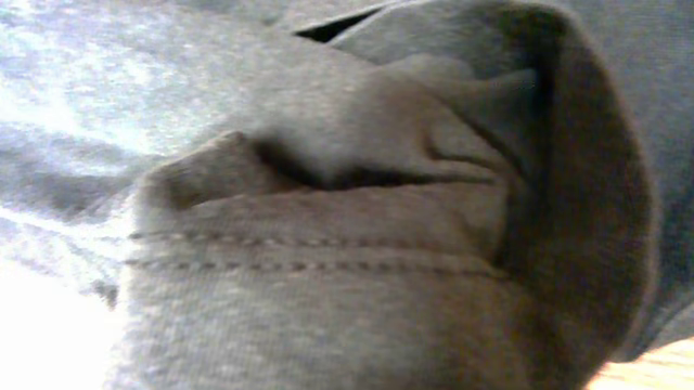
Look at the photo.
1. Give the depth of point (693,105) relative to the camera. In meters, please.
0.080 m
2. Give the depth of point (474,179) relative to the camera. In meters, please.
0.077 m
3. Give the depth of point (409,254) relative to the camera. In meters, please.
0.062 m
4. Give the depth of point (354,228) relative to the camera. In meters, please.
0.063 m
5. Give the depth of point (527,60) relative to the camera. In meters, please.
0.085 m
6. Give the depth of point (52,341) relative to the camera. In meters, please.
0.187 m
